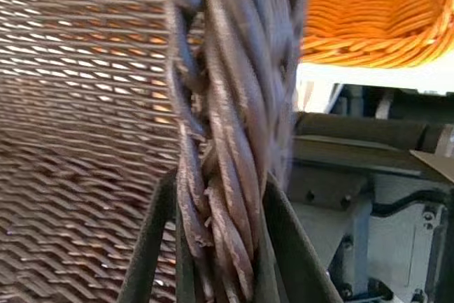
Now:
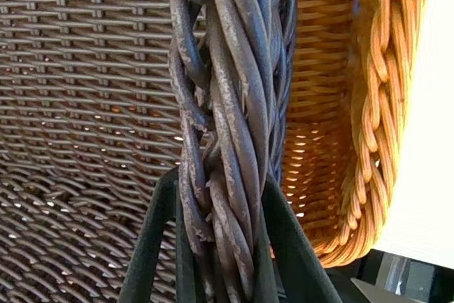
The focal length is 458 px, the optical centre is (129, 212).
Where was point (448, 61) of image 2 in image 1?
out of view
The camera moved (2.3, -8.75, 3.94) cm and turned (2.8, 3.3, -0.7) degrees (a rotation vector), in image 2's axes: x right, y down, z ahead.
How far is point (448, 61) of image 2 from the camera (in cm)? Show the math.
Match in image 1: out of view, so can't triangulate
Depth ≈ 22.6 cm
